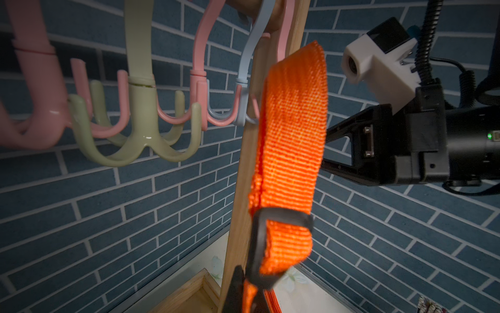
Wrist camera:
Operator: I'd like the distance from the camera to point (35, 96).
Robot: From where the picture was taken, point (35, 96) is about 8.0 cm away.
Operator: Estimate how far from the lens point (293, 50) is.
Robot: From where the picture was taken, point (293, 50) is about 14.9 cm away.
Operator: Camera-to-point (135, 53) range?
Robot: Seen from the camera, point (135, 53) lies at a depth of 10.3 cm.
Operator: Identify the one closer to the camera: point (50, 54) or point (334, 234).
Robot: Looking at point (50, 54) and point (334, 234), the camera sits closer to point (50, 54).
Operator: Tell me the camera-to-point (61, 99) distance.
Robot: The depth of point (61, 99) is 8.6 cm.
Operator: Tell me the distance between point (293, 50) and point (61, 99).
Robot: Going straight from point (293, 50) to point (61, 99) covers 15.8 cm.
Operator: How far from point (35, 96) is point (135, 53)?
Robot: The real-world distance between point (135, 53) and point (35, 96) is approximately 5.0 cm.
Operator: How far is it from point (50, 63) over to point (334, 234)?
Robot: Between point (50, 63) and point (334, 234), the distance is 64.8 cm.
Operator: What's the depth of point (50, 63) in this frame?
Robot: Seen from the camera, point (50, 63) lies at a depth of 8.2 cm.
